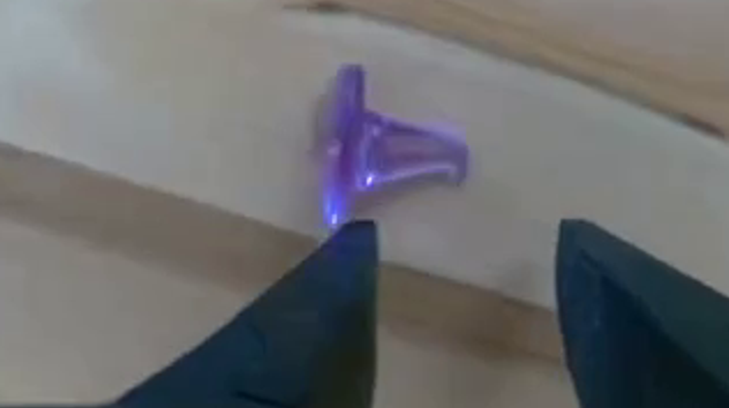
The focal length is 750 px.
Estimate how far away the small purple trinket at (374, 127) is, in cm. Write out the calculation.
Real size ≈ 2.0 cm
Endpoints: (352, 66), (396, 185)
Size in the image = sqrt((396 - 352)^2 + (185 - 66)^2) = 127 px
Distance from the camera = focal length * real size / size in the image = 750 * 2.0 / 127 = 11.8 cm
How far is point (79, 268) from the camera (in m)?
0.120
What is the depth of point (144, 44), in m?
0.109
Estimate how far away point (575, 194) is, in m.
0.117
